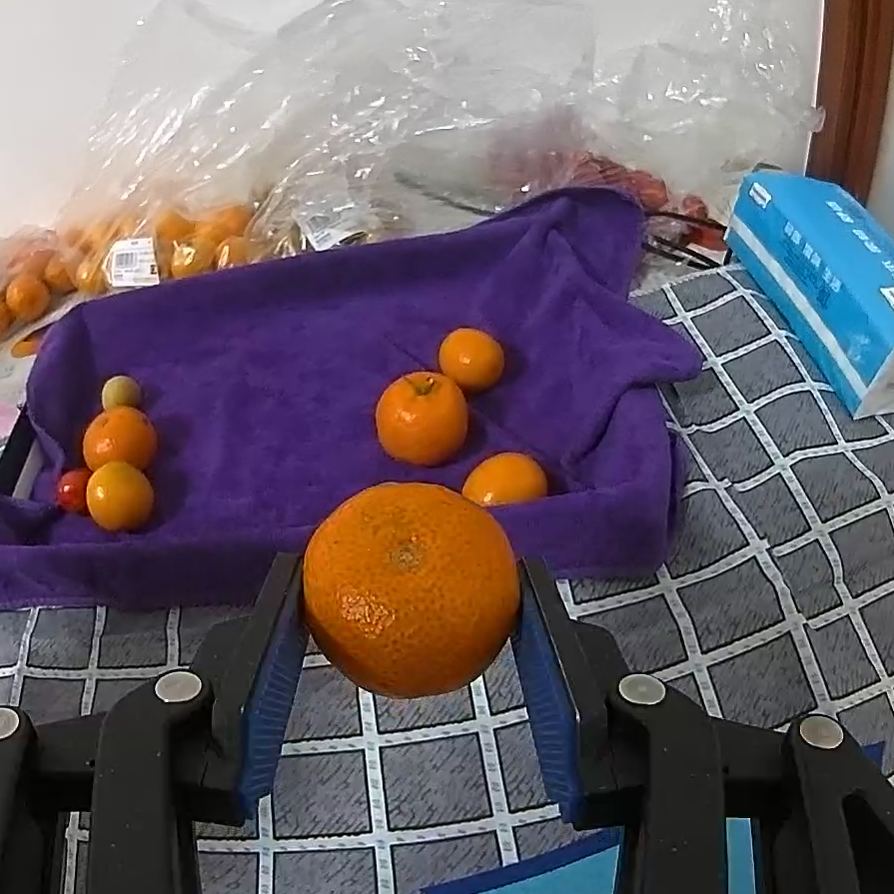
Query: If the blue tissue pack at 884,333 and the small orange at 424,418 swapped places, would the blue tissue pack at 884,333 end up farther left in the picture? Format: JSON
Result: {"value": "yes"}
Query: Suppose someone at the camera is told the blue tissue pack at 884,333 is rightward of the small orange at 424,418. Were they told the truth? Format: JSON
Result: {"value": "yes"}
